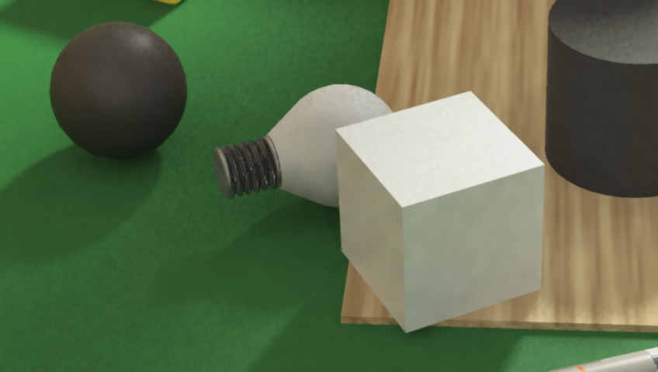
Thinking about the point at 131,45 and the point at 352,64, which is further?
the point at 352,64

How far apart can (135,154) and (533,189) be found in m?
0.146

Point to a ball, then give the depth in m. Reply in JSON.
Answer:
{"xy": [118, 90], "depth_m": 0.575}

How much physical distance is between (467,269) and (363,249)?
3.4 cm

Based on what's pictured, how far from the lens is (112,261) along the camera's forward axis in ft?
1.832

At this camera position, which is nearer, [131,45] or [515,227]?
[515,227]

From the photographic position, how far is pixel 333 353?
20.37 inches

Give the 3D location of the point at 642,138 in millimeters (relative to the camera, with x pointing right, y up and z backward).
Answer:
(96, 15, -556)

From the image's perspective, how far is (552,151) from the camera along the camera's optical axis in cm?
58.1

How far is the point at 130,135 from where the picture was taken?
1.909ft

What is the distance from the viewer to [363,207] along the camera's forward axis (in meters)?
0.524

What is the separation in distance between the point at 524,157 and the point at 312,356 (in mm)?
82

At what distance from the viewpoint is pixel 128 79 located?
57.6 cm

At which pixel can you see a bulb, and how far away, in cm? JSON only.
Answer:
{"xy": [298, 147], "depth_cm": 55.0}

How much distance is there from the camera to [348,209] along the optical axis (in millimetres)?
536

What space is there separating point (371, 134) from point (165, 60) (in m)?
0.092

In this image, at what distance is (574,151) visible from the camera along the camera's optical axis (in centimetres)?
56.9

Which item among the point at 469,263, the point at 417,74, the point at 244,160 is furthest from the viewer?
the point at 417,74

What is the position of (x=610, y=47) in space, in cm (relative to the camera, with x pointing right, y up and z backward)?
(8.5, 4.2, -55.0)
